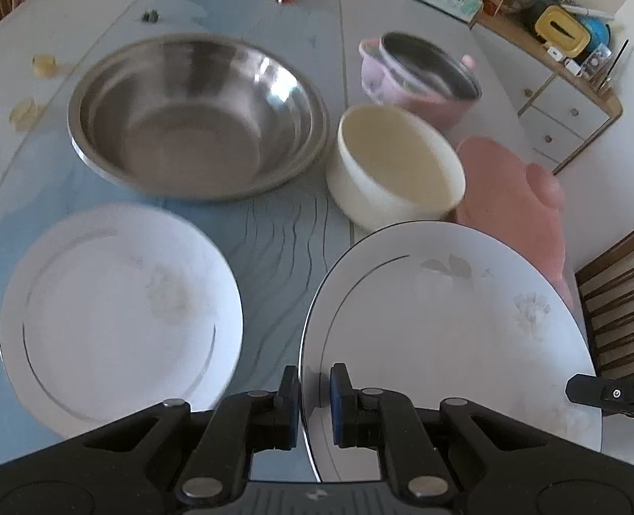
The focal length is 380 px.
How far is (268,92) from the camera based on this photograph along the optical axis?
30.8 cm

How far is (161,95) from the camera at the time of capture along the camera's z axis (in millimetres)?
294

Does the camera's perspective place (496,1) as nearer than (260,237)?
No

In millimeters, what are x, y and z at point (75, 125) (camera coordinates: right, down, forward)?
(-158, -89, 206)

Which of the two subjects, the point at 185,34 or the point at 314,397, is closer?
the point at 314,397

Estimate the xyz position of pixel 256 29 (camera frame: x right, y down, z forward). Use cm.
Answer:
(-7.5, -28.8, 41.8)

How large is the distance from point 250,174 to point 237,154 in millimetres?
24

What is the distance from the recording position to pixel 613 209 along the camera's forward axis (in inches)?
35.54

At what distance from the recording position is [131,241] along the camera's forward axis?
9.09 inches

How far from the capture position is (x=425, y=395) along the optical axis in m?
0.175

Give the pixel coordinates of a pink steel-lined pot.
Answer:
(422, 78)

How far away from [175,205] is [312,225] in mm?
104

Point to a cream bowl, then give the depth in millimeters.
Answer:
[397,166], 332 millimeters

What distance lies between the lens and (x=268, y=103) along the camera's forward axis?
0.310 metres

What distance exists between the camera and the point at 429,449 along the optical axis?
0.226 ft

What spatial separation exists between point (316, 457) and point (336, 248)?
0.181 metres

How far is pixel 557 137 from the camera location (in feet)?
3.297

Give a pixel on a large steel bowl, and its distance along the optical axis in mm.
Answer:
(197,110), 313 mm

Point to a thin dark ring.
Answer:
[448, 329]

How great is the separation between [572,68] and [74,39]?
120.2cm

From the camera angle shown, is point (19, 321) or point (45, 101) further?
point (45, 101)
